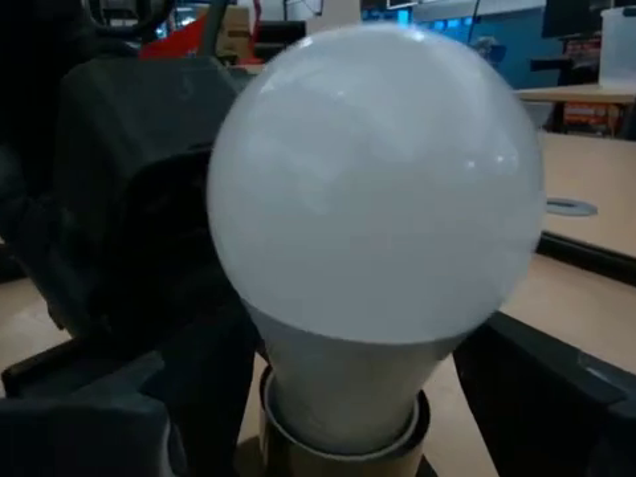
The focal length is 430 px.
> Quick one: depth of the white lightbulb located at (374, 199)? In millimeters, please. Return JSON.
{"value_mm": 58}
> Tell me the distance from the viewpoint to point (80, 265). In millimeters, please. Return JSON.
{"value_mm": 124}
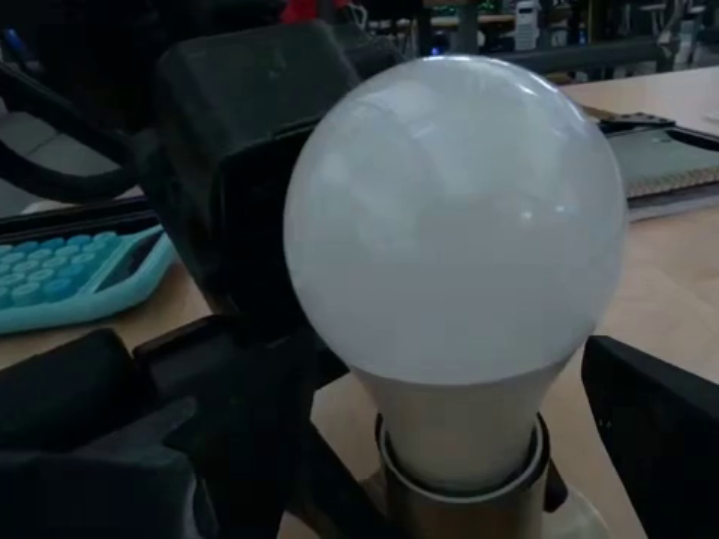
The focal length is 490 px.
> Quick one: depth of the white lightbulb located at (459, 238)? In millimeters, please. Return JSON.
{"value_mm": 69}
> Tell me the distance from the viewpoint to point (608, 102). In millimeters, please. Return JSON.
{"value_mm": 772}
